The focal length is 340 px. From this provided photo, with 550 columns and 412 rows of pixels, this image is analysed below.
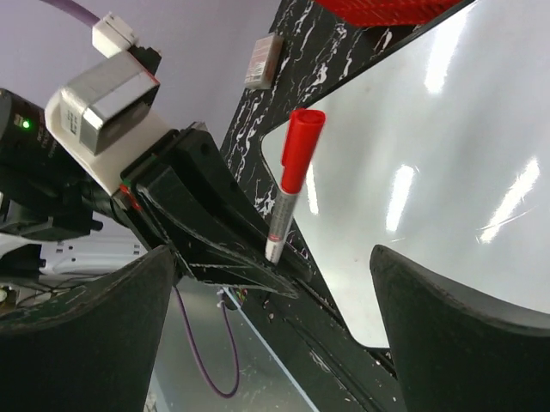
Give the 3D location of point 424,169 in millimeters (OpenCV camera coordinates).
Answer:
(132, -36, 304)

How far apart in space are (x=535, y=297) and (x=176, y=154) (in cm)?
30.9

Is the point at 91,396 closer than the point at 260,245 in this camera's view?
Yes

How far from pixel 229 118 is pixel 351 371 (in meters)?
0.620

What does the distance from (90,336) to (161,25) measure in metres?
0.733

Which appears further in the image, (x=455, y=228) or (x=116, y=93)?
(x=455, y=228)

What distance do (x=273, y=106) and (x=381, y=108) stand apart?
426 millimetres

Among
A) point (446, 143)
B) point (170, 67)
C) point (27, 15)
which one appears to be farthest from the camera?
point (170, 67)

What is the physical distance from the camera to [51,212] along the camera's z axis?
257 millimetres

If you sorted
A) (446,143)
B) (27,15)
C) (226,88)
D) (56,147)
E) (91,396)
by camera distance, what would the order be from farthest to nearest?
1. (226,88)
2. (27,15)
3. (446,143)
4. (56,147)
5. (91,396)

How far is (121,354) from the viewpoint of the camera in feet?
0.307

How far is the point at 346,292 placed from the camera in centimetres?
40.2

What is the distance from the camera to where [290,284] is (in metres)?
0.225

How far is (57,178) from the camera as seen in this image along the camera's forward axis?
221mm

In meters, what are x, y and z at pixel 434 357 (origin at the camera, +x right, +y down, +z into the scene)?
(0.043, 0.041, 0.092)

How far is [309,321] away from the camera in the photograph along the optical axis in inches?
20.40

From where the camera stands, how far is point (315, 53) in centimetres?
62.6

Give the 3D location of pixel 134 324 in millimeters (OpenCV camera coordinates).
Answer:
(-43, 35, 101)

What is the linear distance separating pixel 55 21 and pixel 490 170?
2.312ft

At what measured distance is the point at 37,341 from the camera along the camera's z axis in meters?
0.064

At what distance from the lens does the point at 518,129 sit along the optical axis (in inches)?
9.55

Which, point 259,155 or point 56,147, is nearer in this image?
point 56,147

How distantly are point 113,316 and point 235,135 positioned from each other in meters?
0.720
